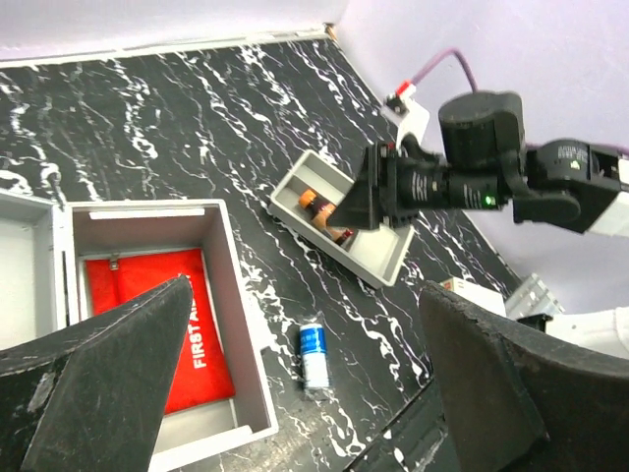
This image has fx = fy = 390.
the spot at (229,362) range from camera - 45.1 cm
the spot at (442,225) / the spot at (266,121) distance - 39.7 cm
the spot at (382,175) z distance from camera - 44.0 cm
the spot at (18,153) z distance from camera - 48.6 cm
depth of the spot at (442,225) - 76.8 cm
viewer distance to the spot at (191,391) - 41.8 cm
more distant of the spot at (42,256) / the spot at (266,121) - The spot at (266,121)
